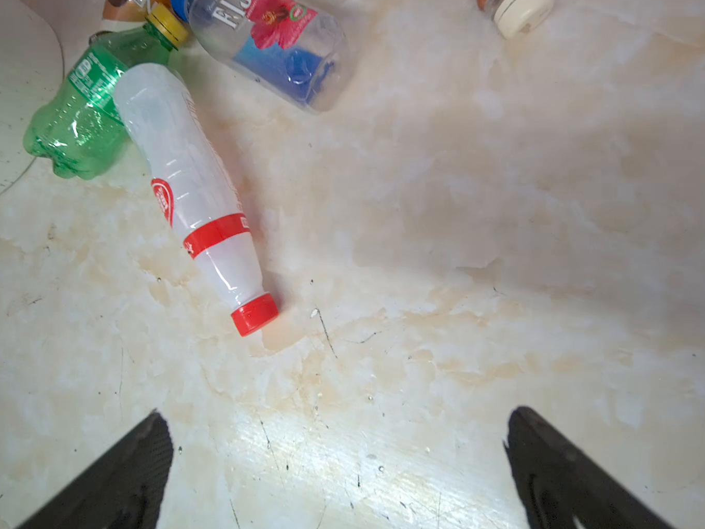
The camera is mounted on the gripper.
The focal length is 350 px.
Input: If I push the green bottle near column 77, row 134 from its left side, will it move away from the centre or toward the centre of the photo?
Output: toward the centre
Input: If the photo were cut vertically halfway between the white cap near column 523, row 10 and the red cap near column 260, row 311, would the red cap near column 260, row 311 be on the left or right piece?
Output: left
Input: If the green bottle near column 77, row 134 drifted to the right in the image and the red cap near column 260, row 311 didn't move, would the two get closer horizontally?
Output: yes
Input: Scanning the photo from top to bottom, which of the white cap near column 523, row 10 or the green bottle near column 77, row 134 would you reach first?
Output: the white cap
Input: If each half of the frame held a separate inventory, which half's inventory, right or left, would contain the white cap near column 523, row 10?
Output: right
